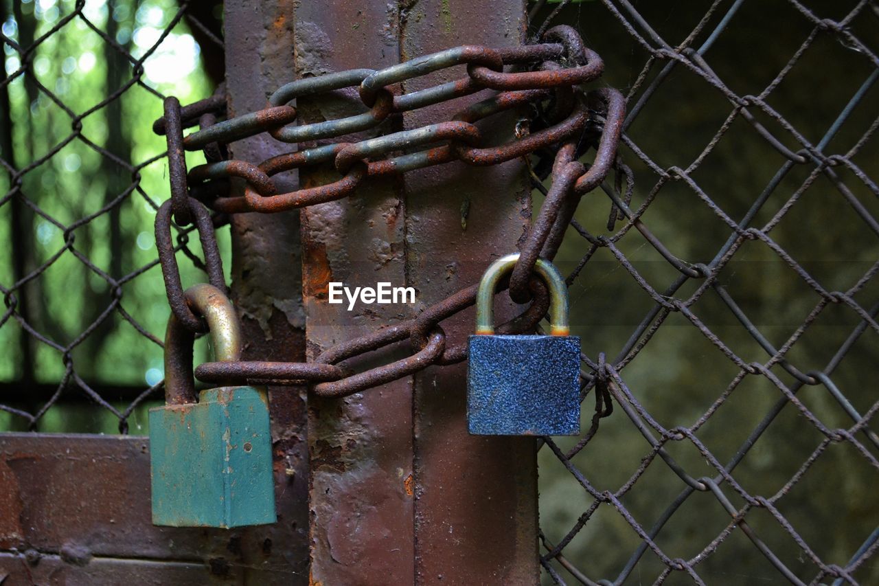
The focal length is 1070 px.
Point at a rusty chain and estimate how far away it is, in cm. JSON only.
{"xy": [385, 159], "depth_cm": 56.1}
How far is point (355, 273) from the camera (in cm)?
57.7
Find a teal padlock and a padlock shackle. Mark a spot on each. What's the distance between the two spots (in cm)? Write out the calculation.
Teal padlock: pixel (209, 432), depth ≈ 53.5 cm
Padlock shackle: pixel (187, 338), depth ≈ 58.6 cm
Offset in the image plane ≈ 5.1 cm
Depth offset = 58.6 − 53.5 = 5.1 cm
Distance = √(offset in the image plane² + depth offset²) = √(5.1² + 5.1²) = 7.2 cm
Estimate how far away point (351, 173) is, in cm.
54.6
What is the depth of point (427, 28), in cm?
57.9
